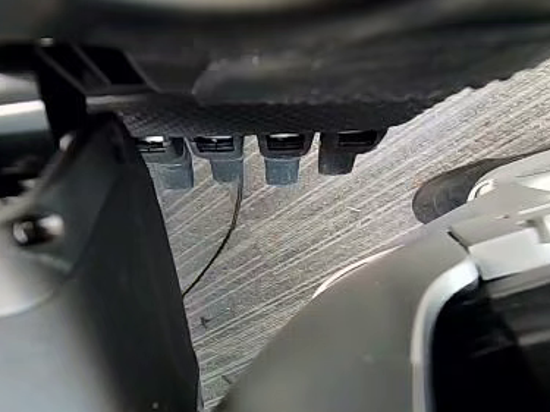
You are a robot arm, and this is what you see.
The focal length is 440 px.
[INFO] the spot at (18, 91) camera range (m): 0.061
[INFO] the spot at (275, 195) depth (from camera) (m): 0.720
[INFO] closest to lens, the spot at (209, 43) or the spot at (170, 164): spot at (209, 43)
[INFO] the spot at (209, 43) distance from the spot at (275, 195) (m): 0.667
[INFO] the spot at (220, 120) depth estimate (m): 0.097
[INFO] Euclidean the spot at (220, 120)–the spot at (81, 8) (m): 0.050
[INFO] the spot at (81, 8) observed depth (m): 0.048
